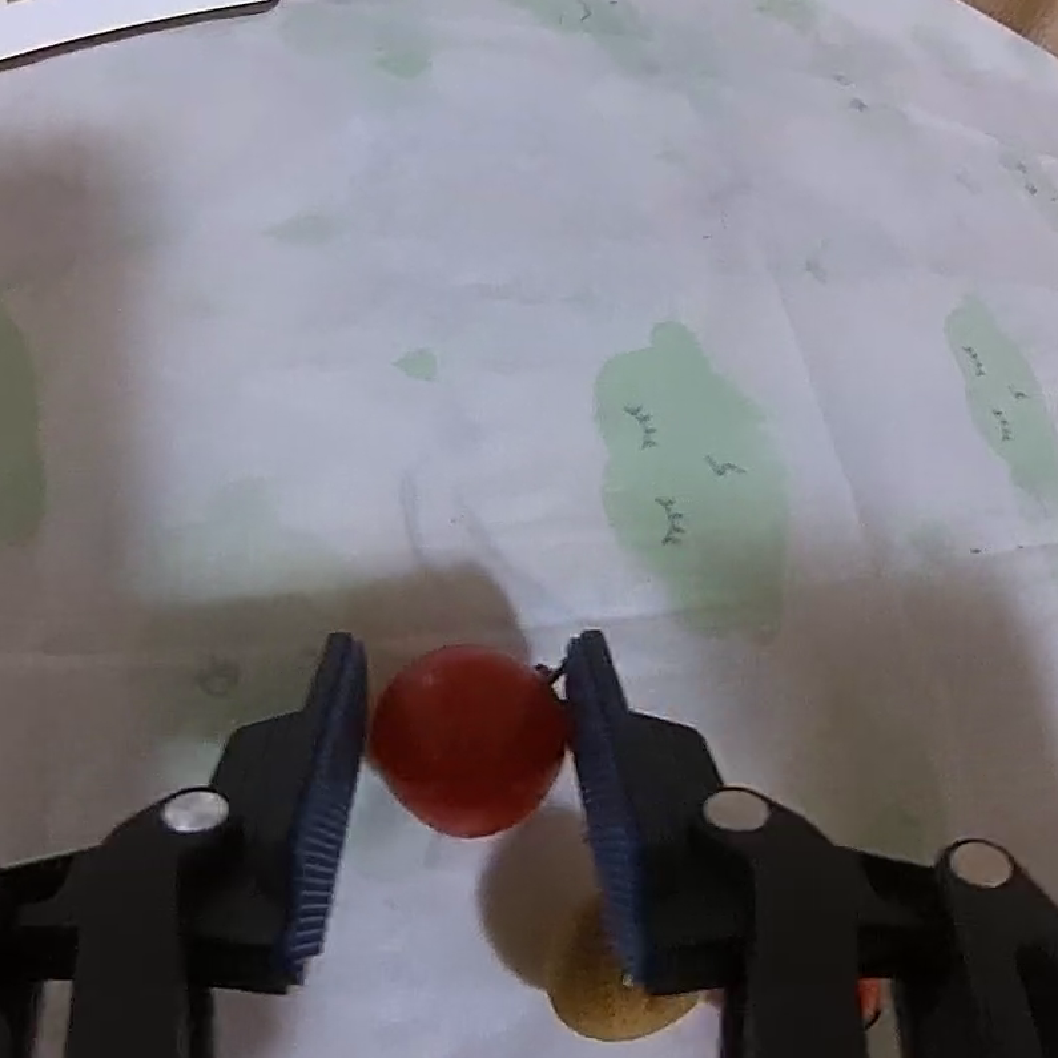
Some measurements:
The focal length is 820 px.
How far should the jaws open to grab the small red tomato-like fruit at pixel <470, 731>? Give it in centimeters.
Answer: 2.7 centimetres
